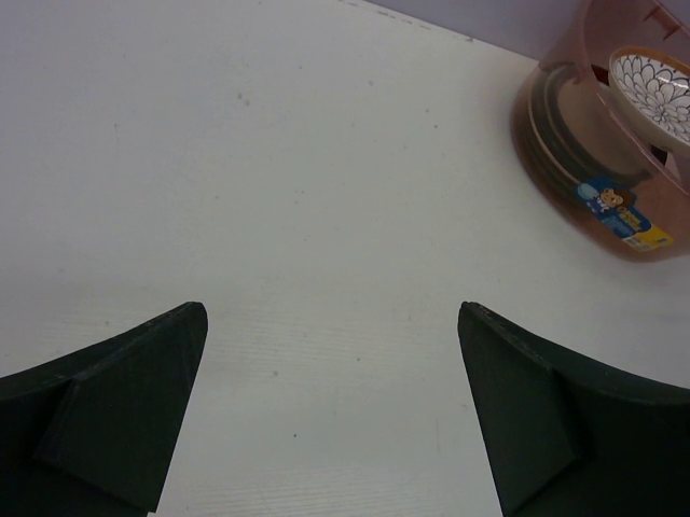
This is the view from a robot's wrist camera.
[INFO] the surface at (315,205) compared to the surface at (344,498), nearer: the surface at (344,498)
[INFO] estimated depth of the plastic bin at (541,134): 22.7 in
